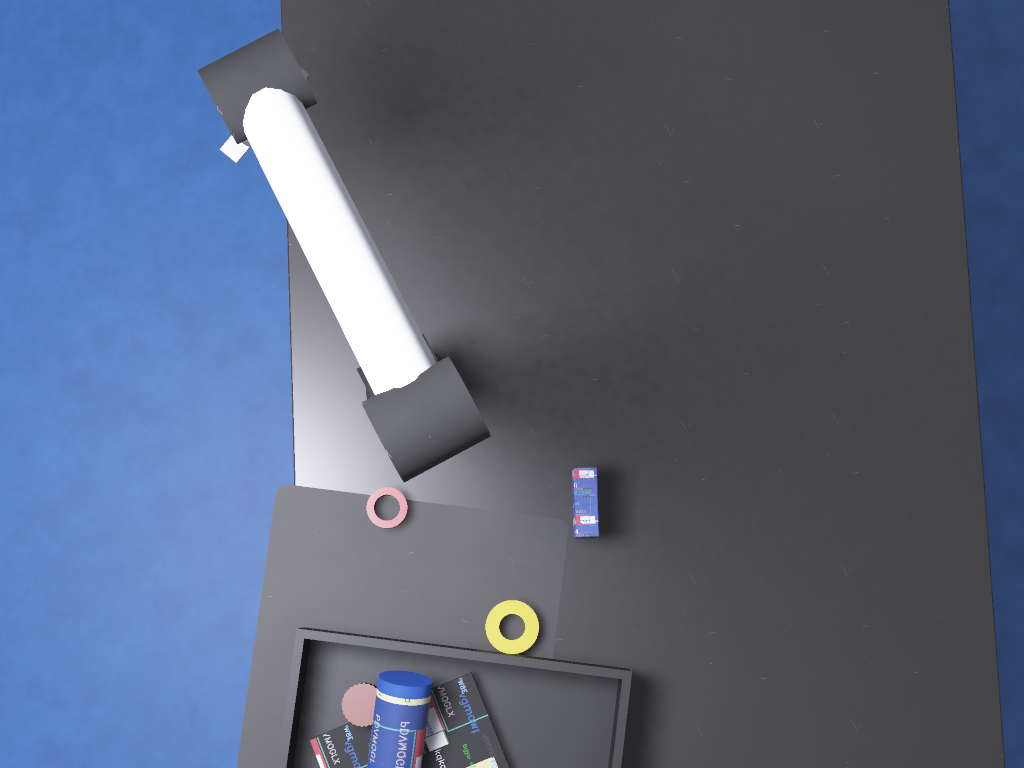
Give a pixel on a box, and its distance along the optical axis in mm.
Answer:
(585, 503), 2122 mm

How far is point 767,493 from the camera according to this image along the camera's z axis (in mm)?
2192

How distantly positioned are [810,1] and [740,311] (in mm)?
411

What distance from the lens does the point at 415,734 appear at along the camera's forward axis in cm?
207.0

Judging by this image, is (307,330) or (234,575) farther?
(234,575)

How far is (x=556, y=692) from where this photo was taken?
85.09 inches

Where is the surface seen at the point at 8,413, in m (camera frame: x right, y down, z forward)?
(-0.868, 0.051, 3.057)

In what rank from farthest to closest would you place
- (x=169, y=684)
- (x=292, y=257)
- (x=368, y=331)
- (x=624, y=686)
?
(x=169, y=684), (x=292, y=257), (x=624, y=686), (x=368, y=331)

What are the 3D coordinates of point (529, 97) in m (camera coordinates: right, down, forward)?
(0.022, -0.364, 2.251)

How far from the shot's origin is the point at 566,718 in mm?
2158

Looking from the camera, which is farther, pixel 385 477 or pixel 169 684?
pixel 169 684

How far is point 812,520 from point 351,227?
0.805 m

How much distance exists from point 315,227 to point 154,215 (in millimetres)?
1509

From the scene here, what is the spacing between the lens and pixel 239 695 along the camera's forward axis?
118.12 inches

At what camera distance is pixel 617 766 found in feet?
6.824

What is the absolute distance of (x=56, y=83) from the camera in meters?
3.125

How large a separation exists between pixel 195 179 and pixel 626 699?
1427 mm

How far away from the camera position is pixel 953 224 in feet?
7.318
